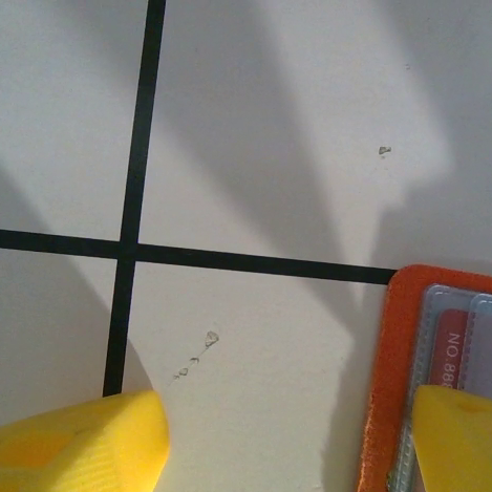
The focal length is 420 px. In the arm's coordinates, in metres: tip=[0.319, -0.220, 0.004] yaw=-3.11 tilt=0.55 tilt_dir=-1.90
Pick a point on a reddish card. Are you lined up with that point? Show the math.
Reddish card: at (452, 322)
Spot straight below the gripper: (280, 401)
Offset right in the picture ≈ 0.041 m
Offset up in the picture ≈ 0.018 m
Picture right, in the arm's axes = (cos(yaw), sin(yaw)) = (cos(-3.11), sin(-3.11)) = (-1.000, -0.032)
Picture up, in the arm's axes = (-sin(yaw), cos(yaw)) = (0.032, -1.000)
Move = offset right · picture right + offset up · picture up = 0.041 · (-1.000, -0.032) + 0.018 · (0.032, -1.000) = (-0.040, -0.019) m
New position = tip + move = (0.319, -0.220) + (-0.040, -0.019) = (0.279, -0.239) m
Distance to move = √((-0.040)² + (-0.019)²) = 0.044 m
Lined up (within 0.02 m)? 0.044 ≥ 0.02, so no
